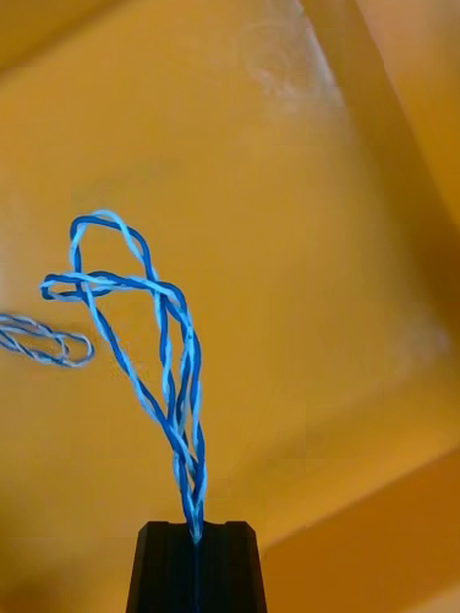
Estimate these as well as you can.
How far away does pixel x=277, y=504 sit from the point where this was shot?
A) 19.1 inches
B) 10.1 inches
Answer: B
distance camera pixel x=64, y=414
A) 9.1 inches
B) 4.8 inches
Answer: A
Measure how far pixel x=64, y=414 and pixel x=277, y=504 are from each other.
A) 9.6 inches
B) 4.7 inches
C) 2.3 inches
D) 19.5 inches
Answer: B
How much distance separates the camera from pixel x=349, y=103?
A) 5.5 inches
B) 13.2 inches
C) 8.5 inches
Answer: C
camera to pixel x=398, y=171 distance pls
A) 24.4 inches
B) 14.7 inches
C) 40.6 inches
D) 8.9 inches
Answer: D
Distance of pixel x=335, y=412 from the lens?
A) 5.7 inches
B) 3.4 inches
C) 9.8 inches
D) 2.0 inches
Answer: C
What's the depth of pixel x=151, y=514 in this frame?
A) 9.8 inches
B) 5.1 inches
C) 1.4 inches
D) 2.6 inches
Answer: A
